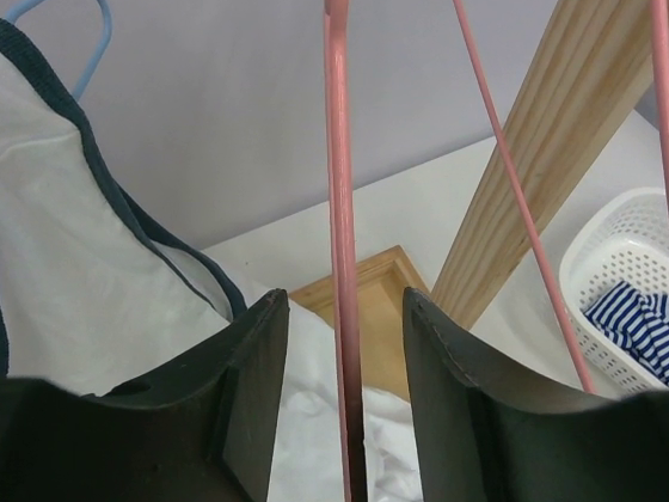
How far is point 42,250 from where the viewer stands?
0.639 ft

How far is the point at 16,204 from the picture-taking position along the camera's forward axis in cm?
17.9

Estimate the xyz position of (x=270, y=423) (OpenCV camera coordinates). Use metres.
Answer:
(-0.015, 0.042, 0.113)

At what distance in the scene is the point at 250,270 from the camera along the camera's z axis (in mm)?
602

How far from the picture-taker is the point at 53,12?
13.08 inches

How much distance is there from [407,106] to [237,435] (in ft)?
1.828

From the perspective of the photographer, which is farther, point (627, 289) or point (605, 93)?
point (627, 289)

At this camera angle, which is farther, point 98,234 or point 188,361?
point 98,234

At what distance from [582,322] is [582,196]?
0.259 m

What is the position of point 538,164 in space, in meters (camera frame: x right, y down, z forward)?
(0.103, -0.044, 0.233)

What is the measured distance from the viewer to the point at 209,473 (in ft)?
0.225

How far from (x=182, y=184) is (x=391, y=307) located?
0.930ft

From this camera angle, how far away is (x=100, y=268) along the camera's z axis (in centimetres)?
22.4

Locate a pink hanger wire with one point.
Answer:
(337,193)

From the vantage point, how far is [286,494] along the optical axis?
38.1cm

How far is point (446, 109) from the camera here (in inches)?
24.41

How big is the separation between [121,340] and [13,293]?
69mm

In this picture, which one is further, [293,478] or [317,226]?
[317,226]
